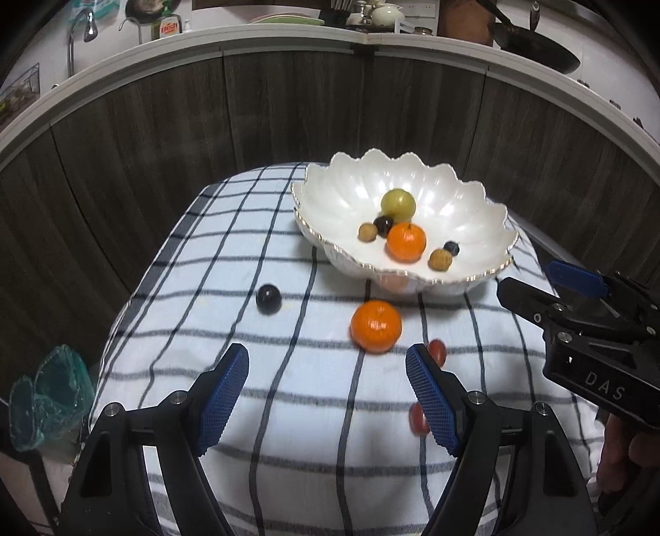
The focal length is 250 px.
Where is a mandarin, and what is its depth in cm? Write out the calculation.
Position in the image: (376, 326)
Edges: (361, 348), (390, 304)
Size in the image = √((390 − 361)² + (348 − 304)²) = 53 px
Physical size ≈ 4.4 cm
Distance from the camera = focal length × physical size ÷ size in the image = 250 × 4.4 ÷ 53 = 20.8 cm
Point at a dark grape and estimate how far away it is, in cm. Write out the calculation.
Position in the image: (268, 298)
Edges: (265, 283), (272, 314)
Size in the image = √((272 − 265)² + (314 − 283)²) = 32 px
Physical size ≈ 3.0 cm
Distance from the camera = focal length × physical size ÷ size in the image = 250 × 3.0 ÷ 32 = 23.4 cm
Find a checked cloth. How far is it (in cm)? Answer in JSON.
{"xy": [289, 412], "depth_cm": 17.5}
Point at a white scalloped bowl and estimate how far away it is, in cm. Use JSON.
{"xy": [474, 210], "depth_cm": 31.4}
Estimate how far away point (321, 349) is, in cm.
21.6
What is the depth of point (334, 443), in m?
0.159
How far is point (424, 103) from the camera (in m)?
0.514
